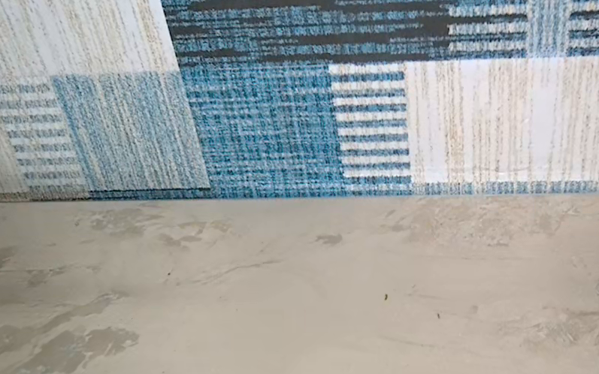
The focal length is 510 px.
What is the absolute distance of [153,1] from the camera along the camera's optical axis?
52.0 cm

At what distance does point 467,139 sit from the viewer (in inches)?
18.32

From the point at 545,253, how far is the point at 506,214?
0.062 meters

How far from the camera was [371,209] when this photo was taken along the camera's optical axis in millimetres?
451

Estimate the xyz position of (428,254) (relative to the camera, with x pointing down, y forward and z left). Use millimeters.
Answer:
(47, 376, -99)

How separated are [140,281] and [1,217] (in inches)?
8.44

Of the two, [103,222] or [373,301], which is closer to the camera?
[373,301]

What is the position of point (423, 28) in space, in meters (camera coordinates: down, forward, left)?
(-0.128, 0.444, -0.109)

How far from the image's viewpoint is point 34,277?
1.493 feet

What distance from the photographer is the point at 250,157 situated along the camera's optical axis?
550 millimetres

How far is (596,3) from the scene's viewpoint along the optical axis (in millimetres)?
387

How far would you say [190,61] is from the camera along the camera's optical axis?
1.742 feet

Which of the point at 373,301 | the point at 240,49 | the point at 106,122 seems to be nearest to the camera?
the point at 373,301

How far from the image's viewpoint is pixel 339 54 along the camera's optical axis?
479mm

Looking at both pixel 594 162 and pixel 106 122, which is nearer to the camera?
pixel 594 162

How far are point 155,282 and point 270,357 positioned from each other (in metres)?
0.134

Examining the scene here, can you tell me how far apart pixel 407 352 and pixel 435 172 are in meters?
0.234

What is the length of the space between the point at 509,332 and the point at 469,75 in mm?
239

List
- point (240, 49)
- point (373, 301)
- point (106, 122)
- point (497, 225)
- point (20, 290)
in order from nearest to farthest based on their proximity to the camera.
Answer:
point (373, 301) → point (497, 225) → point (20, 290) → point (240, 49) → point (106, 122)

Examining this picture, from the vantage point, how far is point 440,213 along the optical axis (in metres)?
0.422

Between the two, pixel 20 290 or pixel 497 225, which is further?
pixel 20 290

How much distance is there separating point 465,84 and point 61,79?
15.25 inches

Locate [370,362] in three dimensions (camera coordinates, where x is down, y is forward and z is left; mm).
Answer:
(97, 292, -42)
